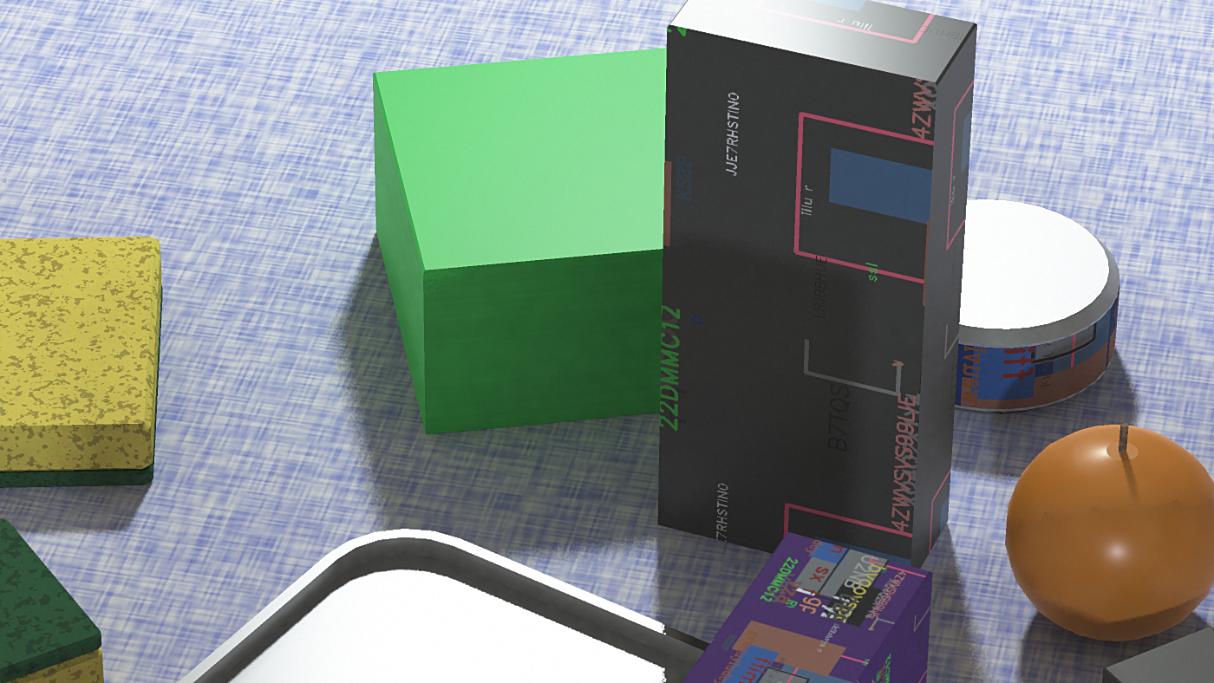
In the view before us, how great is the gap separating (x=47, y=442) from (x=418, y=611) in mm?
141

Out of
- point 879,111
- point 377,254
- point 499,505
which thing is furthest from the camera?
point 377,254

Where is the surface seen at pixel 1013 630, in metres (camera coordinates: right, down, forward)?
(0.129, 0.092, 1.628)

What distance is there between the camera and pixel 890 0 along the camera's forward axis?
193.8cm

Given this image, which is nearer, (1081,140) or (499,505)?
(499,505)

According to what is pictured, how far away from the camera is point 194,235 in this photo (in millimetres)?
1805

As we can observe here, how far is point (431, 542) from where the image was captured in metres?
1.647

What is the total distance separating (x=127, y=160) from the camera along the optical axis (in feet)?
6.048

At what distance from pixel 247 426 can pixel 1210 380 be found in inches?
12.80

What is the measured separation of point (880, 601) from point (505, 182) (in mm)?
394

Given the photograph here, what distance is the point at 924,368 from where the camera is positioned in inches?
62.91

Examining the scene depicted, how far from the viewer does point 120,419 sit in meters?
1.675

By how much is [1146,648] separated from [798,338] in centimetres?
14.8

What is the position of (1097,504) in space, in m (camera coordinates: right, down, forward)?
(0.151, 0.050, 1.586)

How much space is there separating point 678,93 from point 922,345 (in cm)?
10.9

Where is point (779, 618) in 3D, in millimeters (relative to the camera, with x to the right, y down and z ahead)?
(45, 73, 1349)

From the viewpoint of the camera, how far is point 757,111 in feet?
5.131

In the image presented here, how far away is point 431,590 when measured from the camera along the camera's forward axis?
64.44 inches

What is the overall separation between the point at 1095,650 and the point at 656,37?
38.7 centimetres

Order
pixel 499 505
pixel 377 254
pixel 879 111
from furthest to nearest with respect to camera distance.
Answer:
1. pixel 377 254
2. pixel 499 505
3. pixel 879 111

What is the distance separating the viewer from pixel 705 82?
61.64 inches

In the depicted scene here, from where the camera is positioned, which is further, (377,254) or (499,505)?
(377,254)
